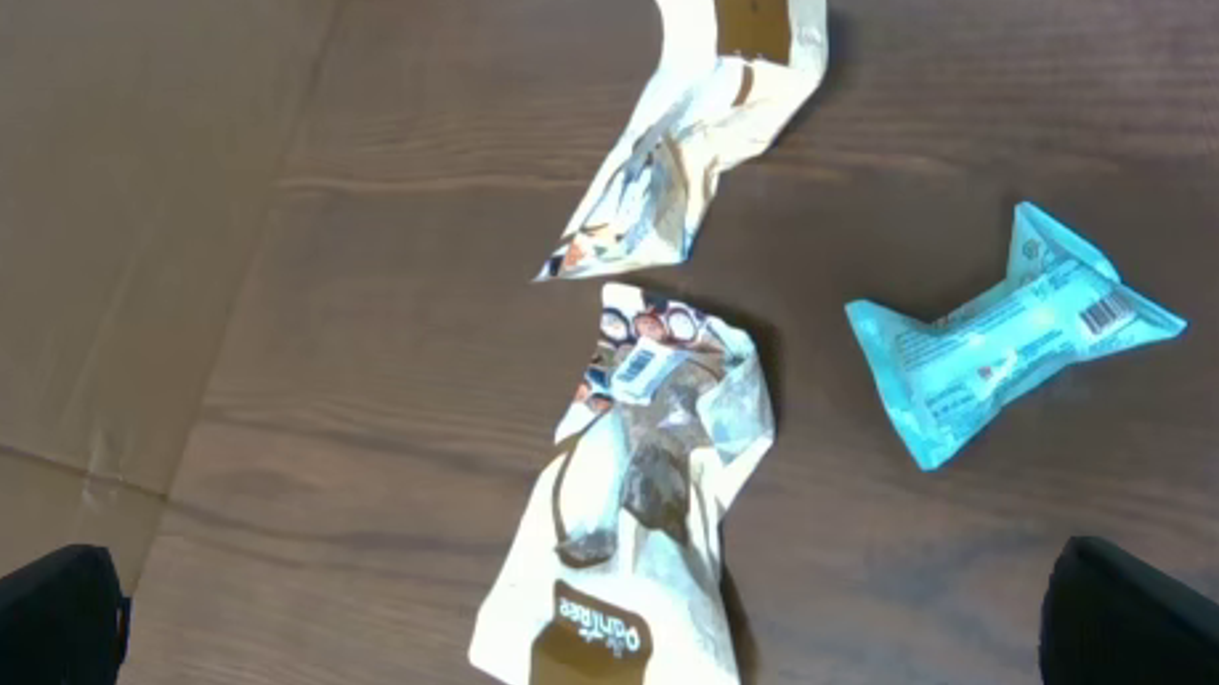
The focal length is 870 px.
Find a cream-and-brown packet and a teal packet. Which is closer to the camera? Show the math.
Cream-and-brown packet: at (604, 625), depth ≈ 42.2 cm
Teal packet: at (1063, 317), depth ≈ 37.6 cm
Depths: 37.6 < 42.2
Answer: teal packet
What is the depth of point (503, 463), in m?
0.515
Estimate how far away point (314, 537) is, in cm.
55.5
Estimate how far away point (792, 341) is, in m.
0.466
